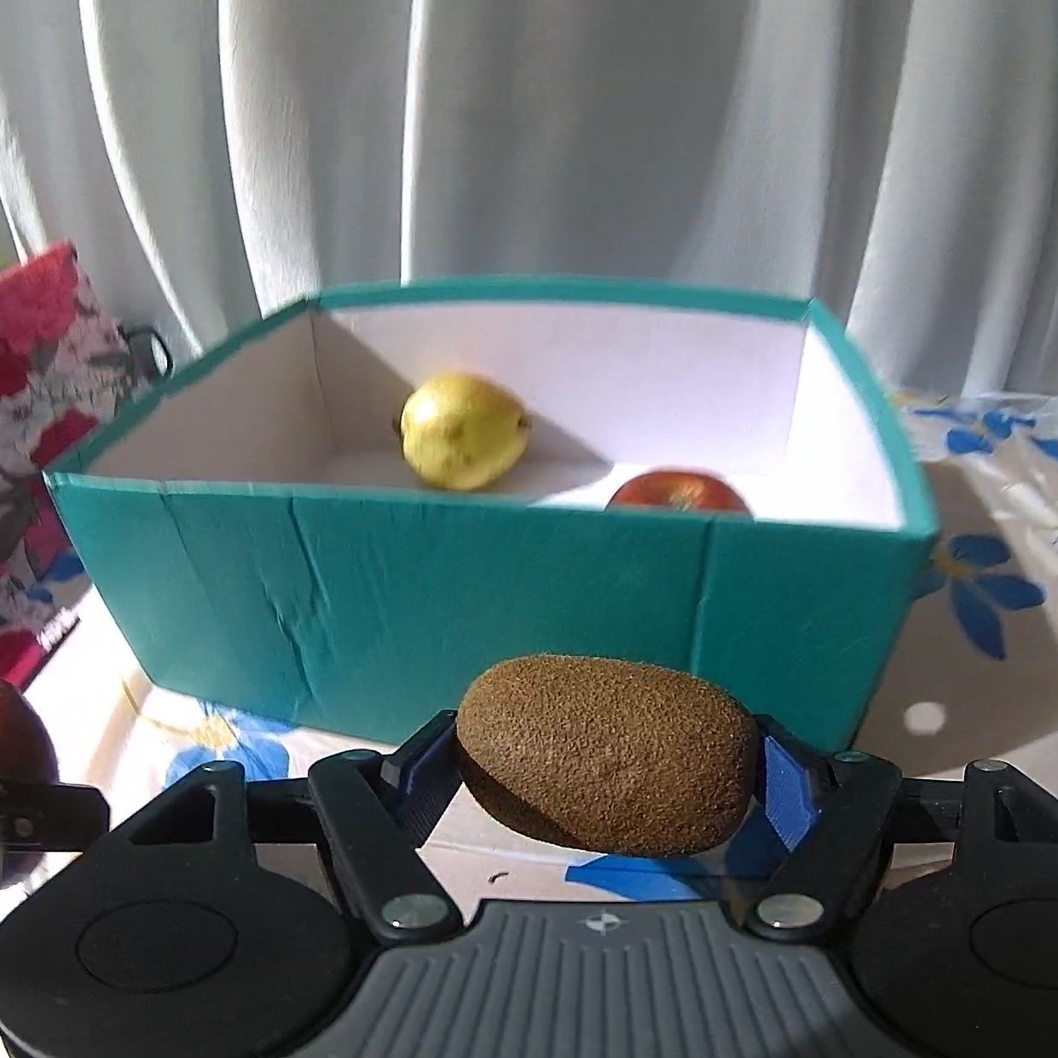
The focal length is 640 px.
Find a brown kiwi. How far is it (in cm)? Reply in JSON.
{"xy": [608, 755], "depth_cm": 11.3}
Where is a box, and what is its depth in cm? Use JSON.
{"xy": [424, 598], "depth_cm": 16.1}
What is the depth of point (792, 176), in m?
0.375
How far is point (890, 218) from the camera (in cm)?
38.2
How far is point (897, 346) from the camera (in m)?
0.445
